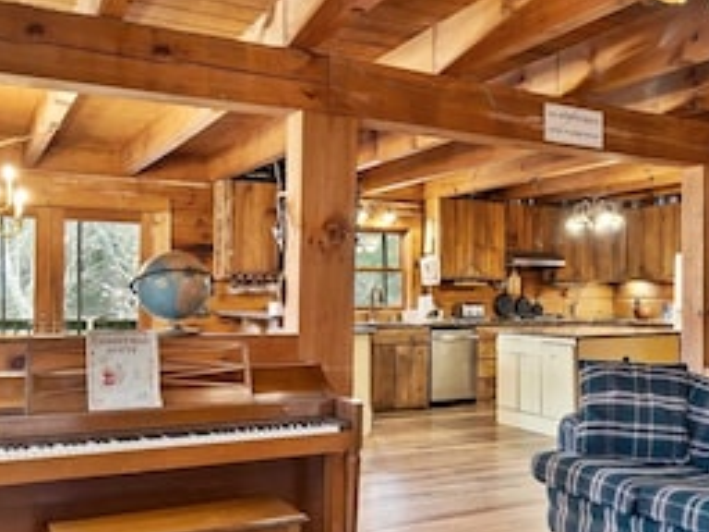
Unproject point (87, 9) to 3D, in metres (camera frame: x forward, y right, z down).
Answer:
(3.53, -1.03, -1.01)

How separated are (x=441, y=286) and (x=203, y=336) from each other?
19.5ft

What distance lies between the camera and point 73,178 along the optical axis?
7347mm

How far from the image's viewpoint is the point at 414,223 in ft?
29.8

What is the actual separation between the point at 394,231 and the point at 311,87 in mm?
5499

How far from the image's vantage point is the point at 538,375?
22.7 ft

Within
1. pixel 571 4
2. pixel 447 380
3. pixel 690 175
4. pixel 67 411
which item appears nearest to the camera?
pixel 67 411

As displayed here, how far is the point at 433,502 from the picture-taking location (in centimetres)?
463

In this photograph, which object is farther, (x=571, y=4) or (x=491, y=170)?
(x=491, y=170)

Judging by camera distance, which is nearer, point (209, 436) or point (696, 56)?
point (209, 436)

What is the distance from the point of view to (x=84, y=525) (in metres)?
2.82

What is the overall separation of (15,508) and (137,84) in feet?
5.35

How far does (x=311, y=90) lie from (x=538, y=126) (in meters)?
1.27

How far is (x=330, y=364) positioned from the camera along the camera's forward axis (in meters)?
3.62

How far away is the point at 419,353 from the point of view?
8077mm

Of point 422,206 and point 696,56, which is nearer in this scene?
point 696,56

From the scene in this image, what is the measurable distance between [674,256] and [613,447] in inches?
184

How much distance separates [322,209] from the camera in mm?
3637

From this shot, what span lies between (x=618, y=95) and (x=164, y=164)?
3945 mm

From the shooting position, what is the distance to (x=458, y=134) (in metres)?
4.08

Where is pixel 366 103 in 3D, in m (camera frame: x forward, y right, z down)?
(3.82, 0.08, -0.73)

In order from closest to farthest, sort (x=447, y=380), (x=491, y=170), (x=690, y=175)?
(x=690, y=175) → (x=491, y=170) → (x=447, y=380)

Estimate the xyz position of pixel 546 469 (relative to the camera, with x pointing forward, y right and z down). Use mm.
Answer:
(3813, 932, 979)
